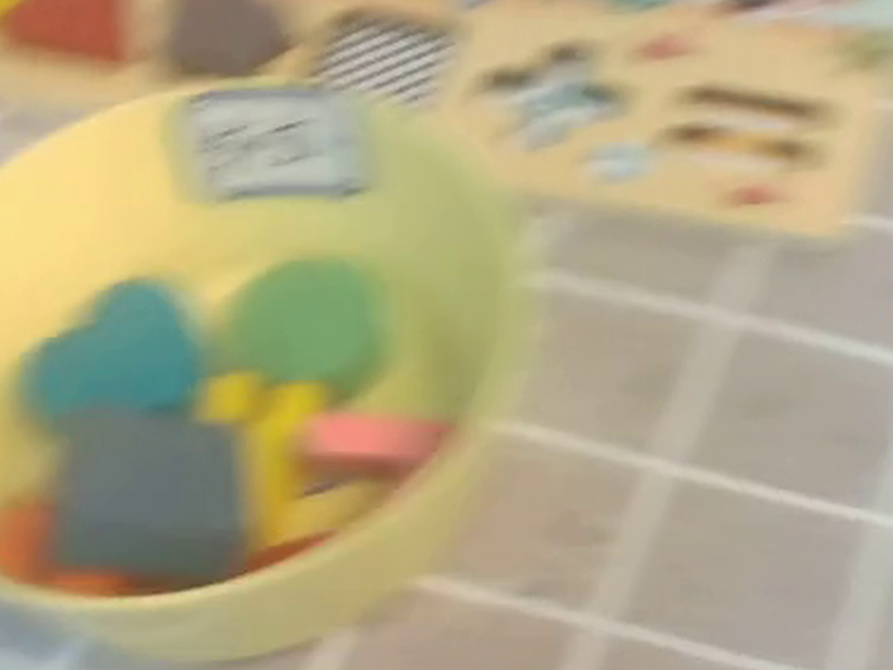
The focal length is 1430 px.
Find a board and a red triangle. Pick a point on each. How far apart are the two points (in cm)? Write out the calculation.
Board: at (673, 39), depth ≈ 36.0 cm
Red triangle: at (77, 15), depth ≈ 36.0 cm
Difference across the image ≈ 14.8 cm
Depth difference = 36.0 - 36.0 = 0.0 cm
Distance = sqrt(difference across the image^2 + depth difference^2) = sqrt(14.8^2 + 0.0^2) = 14.8 cm
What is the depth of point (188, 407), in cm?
28.2
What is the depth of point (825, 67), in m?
0.35
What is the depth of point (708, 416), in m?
0.30
